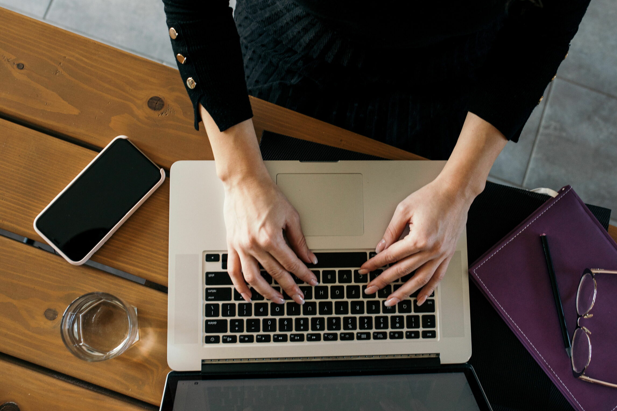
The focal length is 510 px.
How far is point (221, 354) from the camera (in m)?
0.57
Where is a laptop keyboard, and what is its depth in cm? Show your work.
Location: (317, 309)
Edges: (205, 305), (434, 309)
Size in pixels = √((434 - 205)² + (309 - 305)²) = 229 px
Real size ≈ 26.5 cm
Distance = focal length × real size / size in pixels = 510 × 26.5 / 229 = 59.0 cm
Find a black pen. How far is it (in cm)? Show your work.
Location: (556, 295)
Edges: (542, 234), (570, 356)
Size in pixels = √((570 - 542)² + (356 - 234)²) = 125 px
Real size ≈ 15.1 cm
Distance = focal length × real size / size in pixels = 510 × 15.1 / 125 = 61.6 cm
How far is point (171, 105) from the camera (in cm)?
64.0
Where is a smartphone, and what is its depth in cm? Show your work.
Location: (98, 201)
Edges: (52, 246), (144, 154)
Size in pixels = √((144 - 52)² + (246 - 154)²) = 130 px
Real size ≈ 15.6 cm
Distance = focal length × real size / size in pixels = 510 × 15.6 / 130 = 61.2 cm
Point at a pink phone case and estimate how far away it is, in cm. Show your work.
Location: (118, 223)
Edges: (54, 249), (149, 158)
Size in pixels = √((149 - 54)² + (249 - 158)²) = 132 px
Real size ≈ 15.5 cm
Distance = focal length × real size / size in pixels = 510 × 15.5 / 132 = 59.9 cm
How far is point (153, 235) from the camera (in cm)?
61.7
